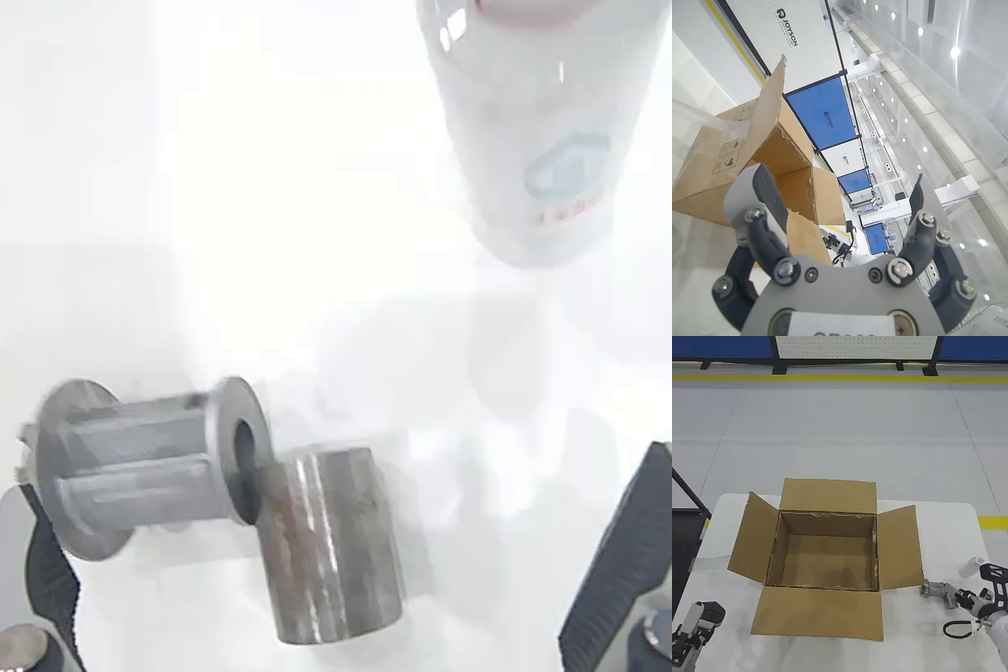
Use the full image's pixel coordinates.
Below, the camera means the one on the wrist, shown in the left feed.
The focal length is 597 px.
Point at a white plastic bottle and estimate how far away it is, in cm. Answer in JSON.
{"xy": [548, 49], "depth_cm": 8.2}
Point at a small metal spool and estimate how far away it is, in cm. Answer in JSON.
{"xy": [144, 471], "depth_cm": 16.9}
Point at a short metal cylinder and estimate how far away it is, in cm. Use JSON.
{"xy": [334, 552], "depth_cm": 17.0}
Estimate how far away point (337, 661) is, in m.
0.202
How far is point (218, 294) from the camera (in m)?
0.212
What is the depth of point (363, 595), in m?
0.170
